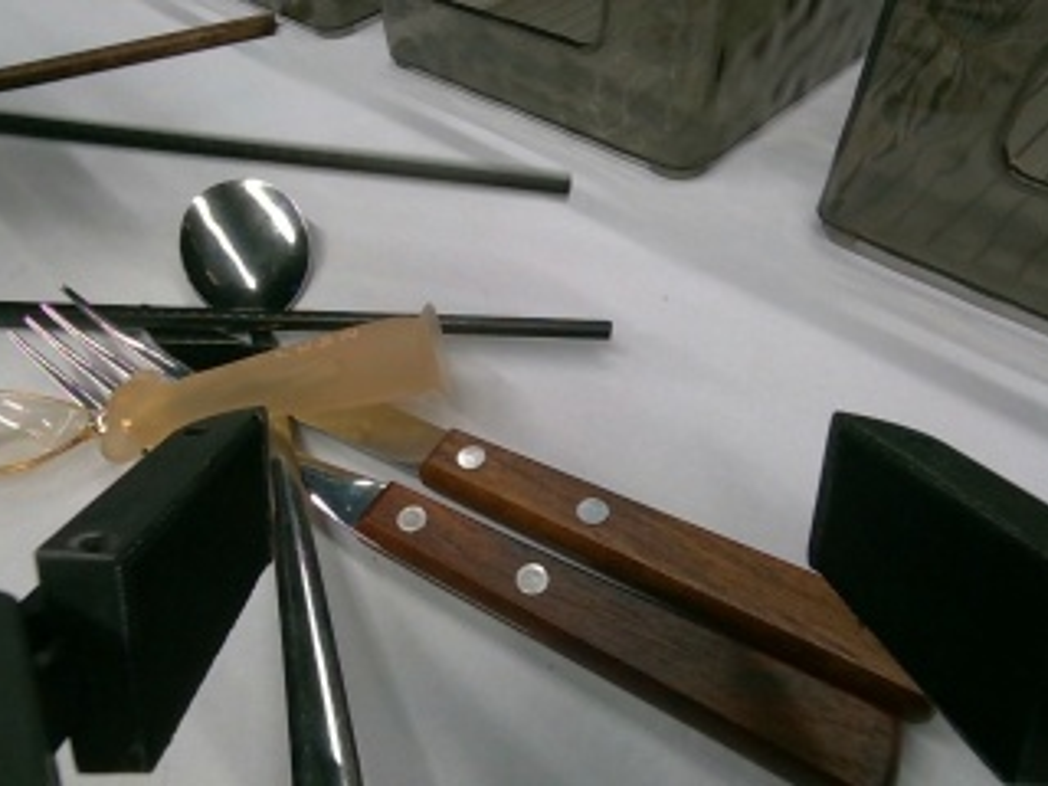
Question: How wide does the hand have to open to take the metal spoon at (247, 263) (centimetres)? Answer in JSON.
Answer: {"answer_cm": 3.6}

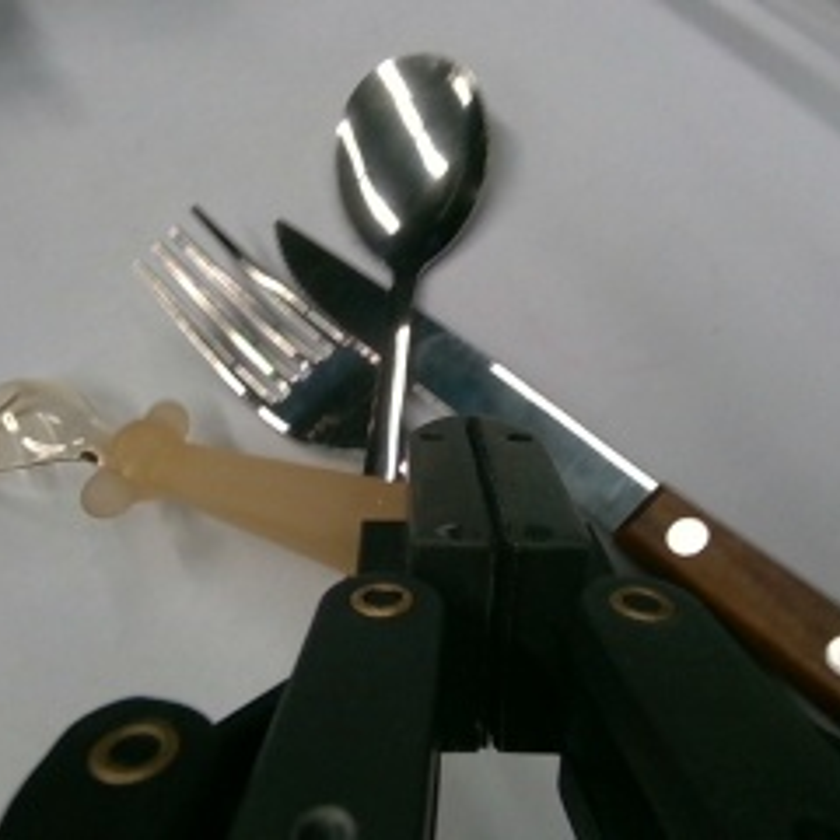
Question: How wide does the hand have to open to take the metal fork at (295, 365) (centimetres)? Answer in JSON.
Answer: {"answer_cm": 2.5}

